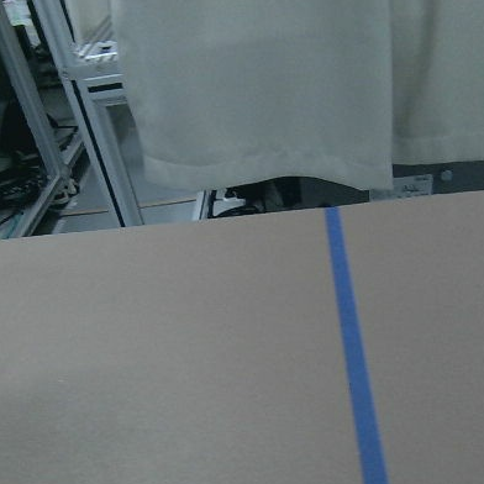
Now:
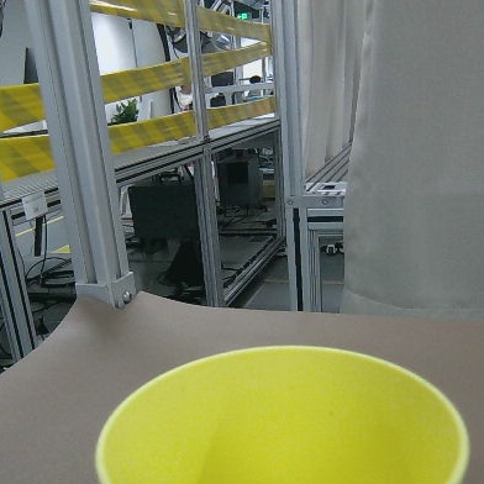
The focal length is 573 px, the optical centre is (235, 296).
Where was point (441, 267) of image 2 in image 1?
[224, 120]
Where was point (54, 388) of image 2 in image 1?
out of view
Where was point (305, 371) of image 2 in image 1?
out of view
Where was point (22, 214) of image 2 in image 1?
out of view
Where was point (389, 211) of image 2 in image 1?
[164, 72]
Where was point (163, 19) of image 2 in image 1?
out of view
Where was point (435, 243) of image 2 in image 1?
[214, 98]
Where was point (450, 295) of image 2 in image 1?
[238, 146]
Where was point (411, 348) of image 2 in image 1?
[100, 262]
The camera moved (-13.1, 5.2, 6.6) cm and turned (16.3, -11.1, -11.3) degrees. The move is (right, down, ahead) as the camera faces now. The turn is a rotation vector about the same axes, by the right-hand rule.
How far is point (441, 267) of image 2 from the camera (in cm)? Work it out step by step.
In image 1: (224, 120)
Lens distortion: small
Without the rotation = (224, 120) rotated by (-16.3, 11.1, 11.3) degrees = (352, 298)
Shift in x = 352 - 441 = -89 px
Pixels from centre = 352 - 235 = 117 px
Depth = (focal length * move right - pixels from centre * move ahead) / shift = (573 * (-13.1) - 117 * 6.6) / (-89) = (-7506.3 - 772.2) / (-89) = -8278.5 / (-89) = 93.0 cm
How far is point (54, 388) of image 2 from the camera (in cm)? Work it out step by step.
In image 1: out of view, so can't triangulate
Depth by eye ≈ 34.4 cm
